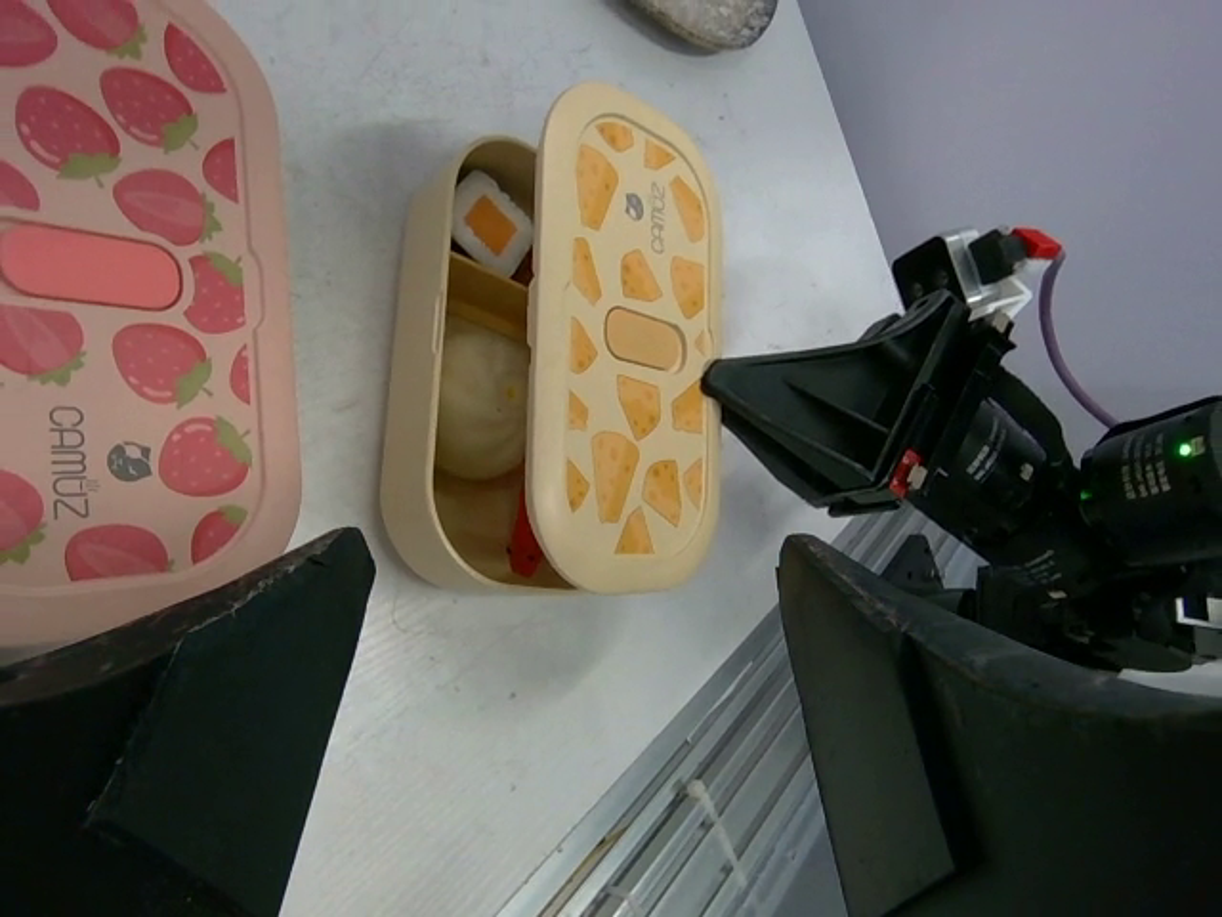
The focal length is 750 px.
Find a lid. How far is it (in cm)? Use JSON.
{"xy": [625, 295], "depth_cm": 27.4}
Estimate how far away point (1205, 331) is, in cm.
59.5
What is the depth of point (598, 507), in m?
0.257
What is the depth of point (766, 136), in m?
0.552
